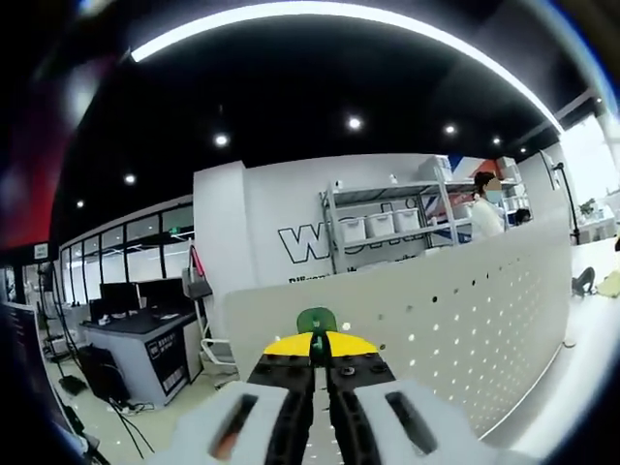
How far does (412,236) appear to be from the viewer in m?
2.71

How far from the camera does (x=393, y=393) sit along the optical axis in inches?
1.87

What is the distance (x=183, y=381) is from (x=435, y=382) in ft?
7.69

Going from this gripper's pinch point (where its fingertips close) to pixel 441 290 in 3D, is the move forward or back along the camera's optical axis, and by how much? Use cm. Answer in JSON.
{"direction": "forward", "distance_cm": 1.9}

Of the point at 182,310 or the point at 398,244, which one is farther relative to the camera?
the point at 398,244

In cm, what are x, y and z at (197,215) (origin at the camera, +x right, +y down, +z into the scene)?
(-149.3, -27.4, 227.0)

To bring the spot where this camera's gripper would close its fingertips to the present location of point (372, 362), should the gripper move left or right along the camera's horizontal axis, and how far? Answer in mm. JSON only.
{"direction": "right", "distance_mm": 26}

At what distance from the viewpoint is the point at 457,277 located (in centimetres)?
14.6

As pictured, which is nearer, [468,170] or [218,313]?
[218,313]

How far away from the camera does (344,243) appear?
2062 millimetres

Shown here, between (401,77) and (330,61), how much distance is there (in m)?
0.90

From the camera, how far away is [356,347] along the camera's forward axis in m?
0.09

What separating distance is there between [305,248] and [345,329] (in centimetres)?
246.1

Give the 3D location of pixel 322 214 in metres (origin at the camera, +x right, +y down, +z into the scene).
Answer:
(0.088, -0.297, 2.672)

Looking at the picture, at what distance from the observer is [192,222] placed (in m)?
3.00

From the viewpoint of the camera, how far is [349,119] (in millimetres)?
2486

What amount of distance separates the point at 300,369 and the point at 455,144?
176.57 inches

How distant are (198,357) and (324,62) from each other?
11.534 feet

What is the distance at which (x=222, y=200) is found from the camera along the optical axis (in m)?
2.33

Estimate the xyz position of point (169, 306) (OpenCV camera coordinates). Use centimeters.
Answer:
(-191.3, 90.6, 206.2)

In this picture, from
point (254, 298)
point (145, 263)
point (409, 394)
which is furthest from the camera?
point (145, 263)

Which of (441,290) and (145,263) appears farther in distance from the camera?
(145,263)

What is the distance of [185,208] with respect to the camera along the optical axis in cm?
301.8

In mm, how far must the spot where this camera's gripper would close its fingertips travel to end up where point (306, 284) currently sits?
23

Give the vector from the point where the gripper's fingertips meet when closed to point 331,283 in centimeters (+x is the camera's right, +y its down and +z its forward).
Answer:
(1.4, -1.9, 1.5)

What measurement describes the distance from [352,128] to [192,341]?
11.177 ft

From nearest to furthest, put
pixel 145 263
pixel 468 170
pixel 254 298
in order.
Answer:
pixel 254 298 → pixel 145 263 → pixel 468 170
